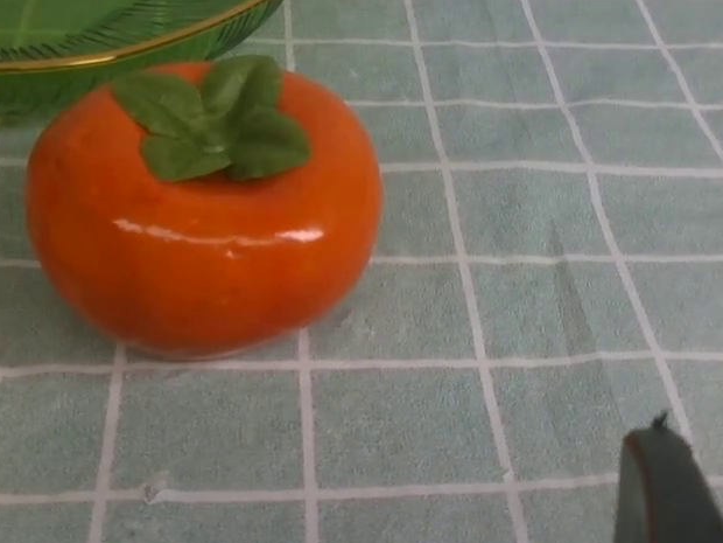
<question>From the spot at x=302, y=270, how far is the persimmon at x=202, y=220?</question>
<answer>Estimated: 2.6 centimetres.</answer>
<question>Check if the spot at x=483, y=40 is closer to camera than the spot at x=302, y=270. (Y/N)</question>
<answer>N</answer>
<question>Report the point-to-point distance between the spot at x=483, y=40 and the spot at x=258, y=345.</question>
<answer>About 17.5 centimetres apart.</answer>
